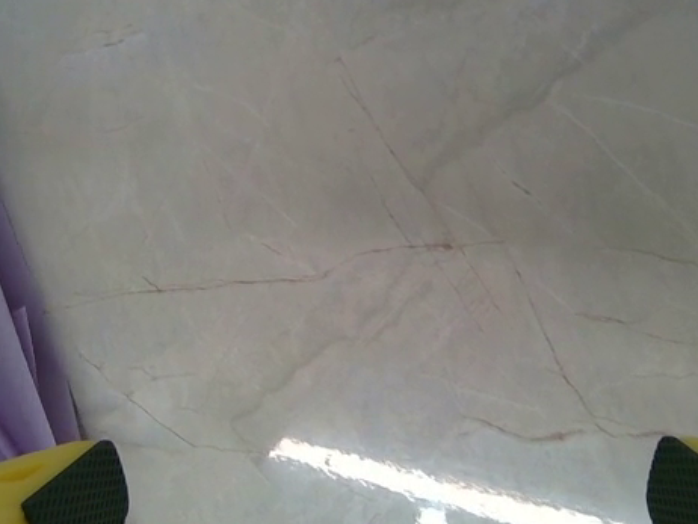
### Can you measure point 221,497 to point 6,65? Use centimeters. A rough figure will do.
About 17 cm, straight-line.

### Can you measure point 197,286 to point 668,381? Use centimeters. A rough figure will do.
About 13 cm, straight-line.

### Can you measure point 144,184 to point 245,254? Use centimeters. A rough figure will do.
About 4 cm, straight-line.

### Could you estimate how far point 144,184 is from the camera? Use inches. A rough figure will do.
About 8 in from the camera.

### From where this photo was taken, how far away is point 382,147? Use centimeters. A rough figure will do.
Close to 16 cm.

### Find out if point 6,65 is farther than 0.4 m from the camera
No.

